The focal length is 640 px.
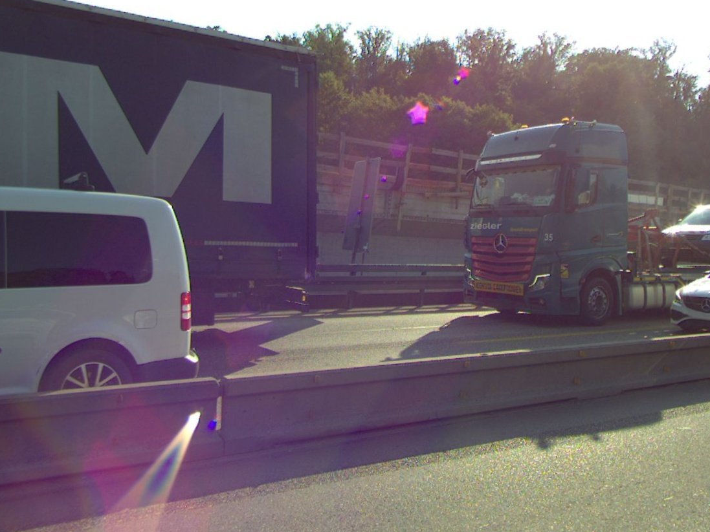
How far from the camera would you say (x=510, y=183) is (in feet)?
46.7

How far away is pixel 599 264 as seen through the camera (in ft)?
42.6

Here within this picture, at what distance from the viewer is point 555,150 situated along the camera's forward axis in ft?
39.0

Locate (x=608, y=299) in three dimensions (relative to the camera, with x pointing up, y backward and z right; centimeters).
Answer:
(-62, -1255, 487)

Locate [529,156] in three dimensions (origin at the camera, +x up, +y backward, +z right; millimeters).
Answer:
(2028, -12247, 3319)

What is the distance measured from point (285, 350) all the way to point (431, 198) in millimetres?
13665

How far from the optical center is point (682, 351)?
7.50m

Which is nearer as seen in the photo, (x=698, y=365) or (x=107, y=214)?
(x=107, y=214)

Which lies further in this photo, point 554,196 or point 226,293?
point 554,196

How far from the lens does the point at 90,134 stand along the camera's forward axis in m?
7.40

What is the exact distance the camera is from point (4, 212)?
4.43m

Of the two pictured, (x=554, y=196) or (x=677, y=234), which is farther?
(x=677, y=234)

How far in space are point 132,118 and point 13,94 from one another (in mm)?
1326

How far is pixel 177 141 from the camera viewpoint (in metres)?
7.97

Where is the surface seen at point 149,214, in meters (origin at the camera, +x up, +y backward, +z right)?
(0.40, -5.05, -1.66)

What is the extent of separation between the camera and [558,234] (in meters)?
11.9

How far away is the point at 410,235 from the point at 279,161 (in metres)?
13.5

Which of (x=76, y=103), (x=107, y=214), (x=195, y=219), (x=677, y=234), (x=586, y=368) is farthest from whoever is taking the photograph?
(x=677, y=234)

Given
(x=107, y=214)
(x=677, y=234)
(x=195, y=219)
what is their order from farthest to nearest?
1. (x=677, y=234)
2. (x=195, y=219)
3. (x=107, y=214)

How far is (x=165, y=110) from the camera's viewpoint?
25.7ft

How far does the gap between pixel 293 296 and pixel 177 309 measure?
440 cm

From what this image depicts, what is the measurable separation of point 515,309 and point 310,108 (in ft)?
22.4

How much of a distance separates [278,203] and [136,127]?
83.7 inches
